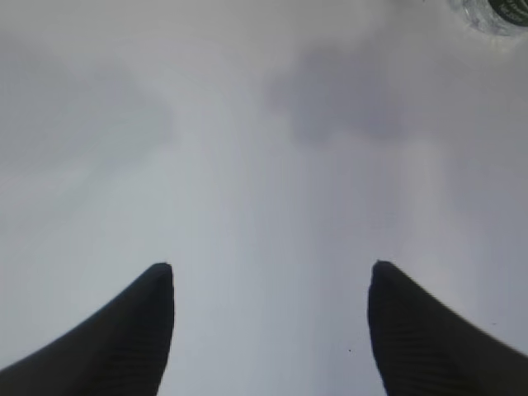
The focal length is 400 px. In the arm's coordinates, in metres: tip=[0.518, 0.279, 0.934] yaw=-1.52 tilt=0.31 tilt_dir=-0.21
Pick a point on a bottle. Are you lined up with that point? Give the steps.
Bottle: pixel (503, 18)
Where the gripper would land: (249, 216)
Error right in the picture ≈ 0.156 m
Error up in the picture ≈ 0.126 m
Picture right, in the arm's axes = (cos(yaw), sin(yaw)) = (cos(-1.52), sin(-1.52)) = (0.051, -0.999)
Picture up, in the arm's axes = (-sin(yaw), cos(yaw)) = (0.999, 0.051)
Move = error right · picture right + error up · picture up = 0.156 · (0.051, -0.999) + 0.126 · (0.999, 0.051) = (0.134, -0.149) m
Target = tip + move = (0.518, 0.279) + (0.134, -0.149) = (0.652, 0.130) m
Distance to move = √(0.134² + (-0.149)²) = 0.200 m
Lined up (within 0.02 m)? 0.200 ≥ 0.02, so no
